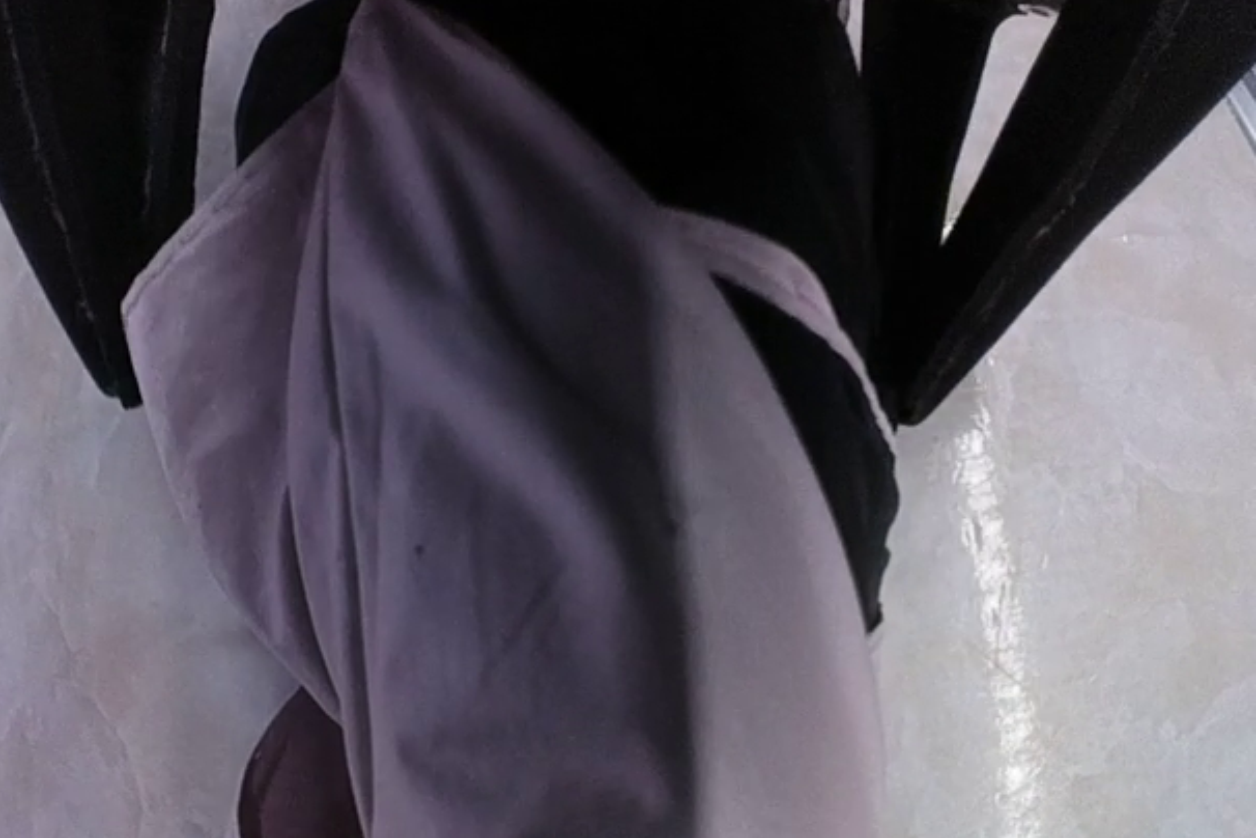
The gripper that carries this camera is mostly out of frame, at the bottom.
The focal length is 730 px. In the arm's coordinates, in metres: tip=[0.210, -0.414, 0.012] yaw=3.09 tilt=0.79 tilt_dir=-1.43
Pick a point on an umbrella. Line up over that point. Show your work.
Umbrella: at (552, 594)
Going straight down, the gripper lands at: (611, 825)
Error right in the picture ≈ 0.007 m (measured parallel to the ground, though from here the point appears left of the landing spot)
Error up in the picture ≈ 0.027 m
Picture right, in the arm's axes = (cos(yaw), sin(yaw)) = (cos(3.09), sin(3.09)) = (-0.999, 0.052)
Picture up, in the arm's axes = (-sin(yaw), cos(yaw)) = (-0.052, -0.999)
Move = error right · picture right + error up · picture up = 0.007 · (-0.999, 0.052) + 0.027 · (-0.052, -0.999) = (-0.008, -0.027) m
Target = tip + move = (0.210, -0.414) + (-0.008, -0.027) = (0.202, -0.441) m
Length of the move = √((-0.008)² + (-0.027)²) = 0.028 m
Already lined up (within 0.02 m)? 0.028 ≥ 0.02, so no
